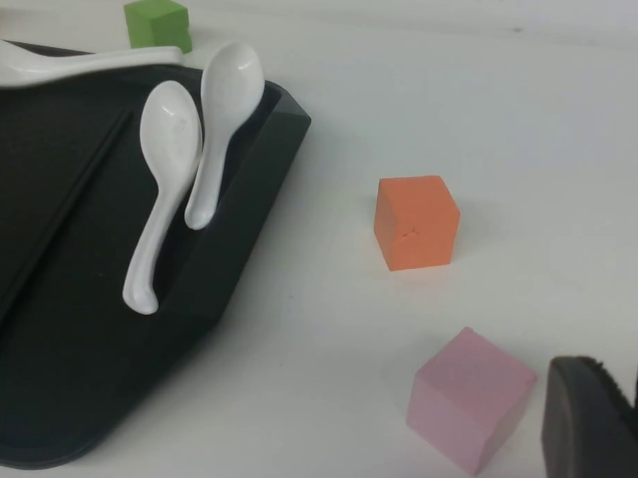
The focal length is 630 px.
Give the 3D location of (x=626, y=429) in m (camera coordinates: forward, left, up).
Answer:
(0.083, -0.041, -0.026)

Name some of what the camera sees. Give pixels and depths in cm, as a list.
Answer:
- pink cube (467,405): 21.1 cm

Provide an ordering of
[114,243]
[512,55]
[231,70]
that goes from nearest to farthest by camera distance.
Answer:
[114,243], [231,70], [512,55]

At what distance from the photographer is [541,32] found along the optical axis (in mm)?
557

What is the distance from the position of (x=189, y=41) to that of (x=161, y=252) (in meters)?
0.223

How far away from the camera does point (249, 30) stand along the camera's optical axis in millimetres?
539

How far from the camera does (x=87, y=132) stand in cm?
38.2

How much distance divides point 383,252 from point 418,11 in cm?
32.8

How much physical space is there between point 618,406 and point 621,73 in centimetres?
47.9

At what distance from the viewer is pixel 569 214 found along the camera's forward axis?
35.4 cm

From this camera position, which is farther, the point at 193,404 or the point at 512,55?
the point at 512,55

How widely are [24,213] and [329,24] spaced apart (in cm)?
32.9

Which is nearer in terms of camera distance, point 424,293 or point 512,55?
point 424,293

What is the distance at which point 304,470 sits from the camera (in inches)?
9.15

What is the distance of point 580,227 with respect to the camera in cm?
34.6

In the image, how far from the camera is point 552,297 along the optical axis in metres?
0.303

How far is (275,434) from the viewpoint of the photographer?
244mm

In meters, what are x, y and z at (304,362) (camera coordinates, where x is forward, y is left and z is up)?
(0.270, 0.006, -0.053)
